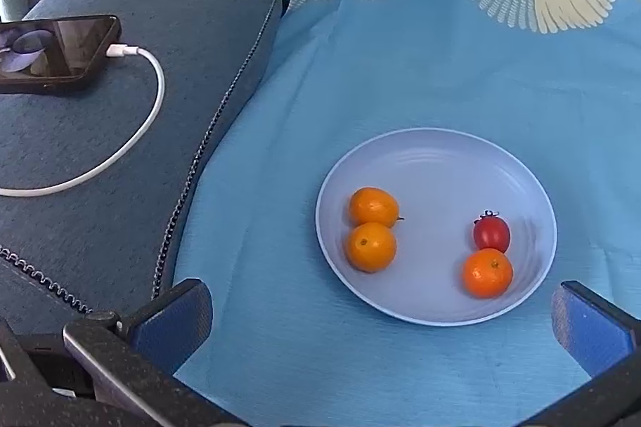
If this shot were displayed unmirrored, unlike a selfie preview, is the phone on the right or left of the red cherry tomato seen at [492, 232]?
left
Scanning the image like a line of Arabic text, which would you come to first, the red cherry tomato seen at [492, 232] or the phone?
the red cherry tomato
